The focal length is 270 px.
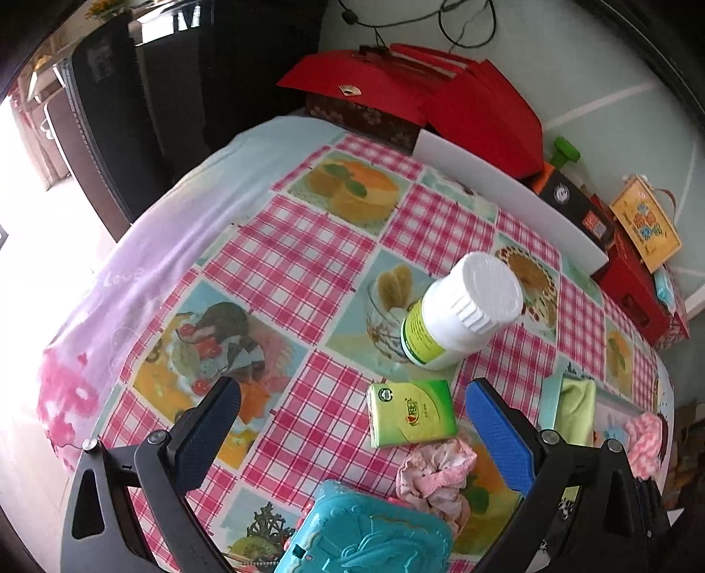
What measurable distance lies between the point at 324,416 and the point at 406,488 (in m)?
0.083

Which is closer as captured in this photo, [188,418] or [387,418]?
[188,418]

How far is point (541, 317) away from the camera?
10.40 inches

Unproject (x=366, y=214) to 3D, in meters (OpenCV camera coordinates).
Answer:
(0.016, -0.096, 0.282)

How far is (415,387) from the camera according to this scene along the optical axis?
190mm

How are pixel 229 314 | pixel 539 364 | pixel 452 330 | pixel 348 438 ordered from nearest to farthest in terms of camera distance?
pixel 452 330 < pixel 348 438 < pixel 229 314 < pixel 539 364

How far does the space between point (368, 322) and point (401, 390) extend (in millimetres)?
68

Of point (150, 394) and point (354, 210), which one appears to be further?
point (354, 210)

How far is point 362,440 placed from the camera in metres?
0.188

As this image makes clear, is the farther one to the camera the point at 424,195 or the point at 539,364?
the point at 424,195

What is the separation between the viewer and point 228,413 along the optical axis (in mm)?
95

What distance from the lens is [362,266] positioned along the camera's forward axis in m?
0.252

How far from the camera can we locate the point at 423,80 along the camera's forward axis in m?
0.374

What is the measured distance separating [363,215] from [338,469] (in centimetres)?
24.3

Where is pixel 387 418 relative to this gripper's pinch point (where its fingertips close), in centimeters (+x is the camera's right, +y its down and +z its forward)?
(2.6, 4.5, 4.4)

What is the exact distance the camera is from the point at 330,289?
0.236 meters

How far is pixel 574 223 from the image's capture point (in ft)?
1.058

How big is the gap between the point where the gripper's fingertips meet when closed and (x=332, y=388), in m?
0.079

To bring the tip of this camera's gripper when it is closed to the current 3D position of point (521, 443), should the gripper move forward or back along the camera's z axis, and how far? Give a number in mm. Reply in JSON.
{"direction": "back", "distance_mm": 68}

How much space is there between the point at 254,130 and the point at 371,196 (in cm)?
22.2

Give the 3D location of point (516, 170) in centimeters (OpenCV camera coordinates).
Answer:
(25.6, -20.5, 32.5)

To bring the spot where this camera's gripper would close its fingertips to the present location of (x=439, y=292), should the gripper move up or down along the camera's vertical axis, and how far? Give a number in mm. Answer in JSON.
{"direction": "up", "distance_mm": 41}

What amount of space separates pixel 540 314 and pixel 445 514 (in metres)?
0.243

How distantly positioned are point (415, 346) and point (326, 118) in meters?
0.568

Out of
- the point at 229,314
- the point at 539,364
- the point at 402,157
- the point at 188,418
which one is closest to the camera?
the point at 188,418

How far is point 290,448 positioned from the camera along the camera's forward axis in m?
0.177

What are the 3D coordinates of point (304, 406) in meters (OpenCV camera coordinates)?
(-0.035, 0.078, 0.194)
